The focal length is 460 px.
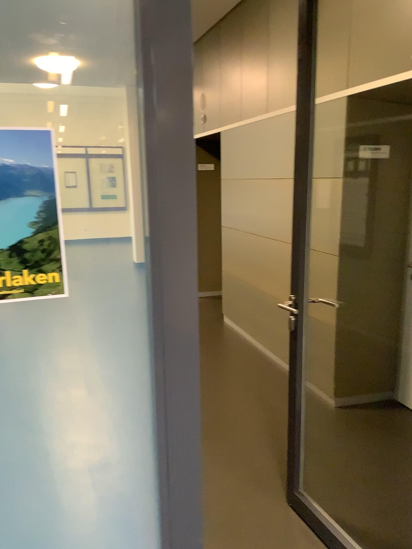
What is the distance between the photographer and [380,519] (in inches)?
86.2

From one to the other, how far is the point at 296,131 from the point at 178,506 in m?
1.52

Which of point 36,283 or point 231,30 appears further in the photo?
point 231,30

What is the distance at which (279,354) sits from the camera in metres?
3.98

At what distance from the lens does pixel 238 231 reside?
4.78 metres

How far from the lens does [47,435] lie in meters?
2.95

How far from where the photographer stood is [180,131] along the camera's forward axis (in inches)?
31.5

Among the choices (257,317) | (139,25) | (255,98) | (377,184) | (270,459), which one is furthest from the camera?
(257,317)

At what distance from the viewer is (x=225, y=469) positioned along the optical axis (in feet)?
8.48

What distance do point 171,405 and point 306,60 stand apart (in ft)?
5.05

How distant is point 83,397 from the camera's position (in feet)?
11.4

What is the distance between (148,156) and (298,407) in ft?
5.38

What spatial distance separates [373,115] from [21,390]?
3195mm

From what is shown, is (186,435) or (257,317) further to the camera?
(257,317)

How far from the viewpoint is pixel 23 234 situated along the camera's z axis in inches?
31.4

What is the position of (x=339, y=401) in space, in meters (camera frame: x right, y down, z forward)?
(0.95, 0.94, 3.23)

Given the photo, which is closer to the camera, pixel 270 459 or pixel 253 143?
pixel 270 459

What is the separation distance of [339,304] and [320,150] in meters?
1.05

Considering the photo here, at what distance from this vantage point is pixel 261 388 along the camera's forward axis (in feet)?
11.5

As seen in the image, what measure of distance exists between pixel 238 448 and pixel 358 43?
8.25 ft

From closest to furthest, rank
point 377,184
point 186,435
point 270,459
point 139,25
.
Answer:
1. point 139,25
2. point 186,435
3. point 270,459
4. point 377,184

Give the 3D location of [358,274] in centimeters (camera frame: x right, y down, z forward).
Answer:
(104, 4, 310)

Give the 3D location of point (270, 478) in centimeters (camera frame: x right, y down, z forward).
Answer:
(35, 112, 245)
